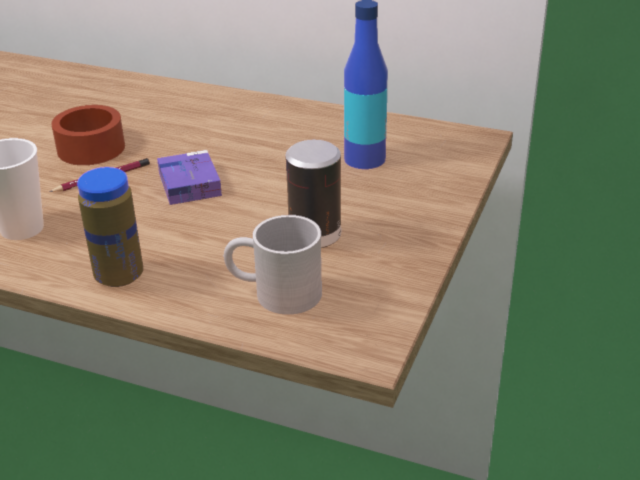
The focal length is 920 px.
Prompt: What is the depth value of the bottle at (365, 93) (m)? Answer in a sentence.
Response: In camera coordinates, the bottle at (365, 93) has a depth of 1.23 m.

Prompt: How much more distant than the mug at (283, 271) is the point at (259, 452) (m)? Answer in a sentence.
Response: The distance from the camera to the point at (259, 452) exceeds that to the mug at (283, 271) by 1.06 m.

Prompt: What is the direct line distance between the point at (346, 22) and the jar at (110, 226) (m)? Answer in a sentence.
Response: The straight-line distance between the point at (346, 22) and the jar at (110, 226) is 0.65 m.

Prompt: Estimate the true distance between the mug at (283, 271) and the point at (160, 70). Report lengths in m. Answer in a sentence.
Response: The actual distance between the mug at (283, 271) and the point at (160, 70) is close to 0.83 m.

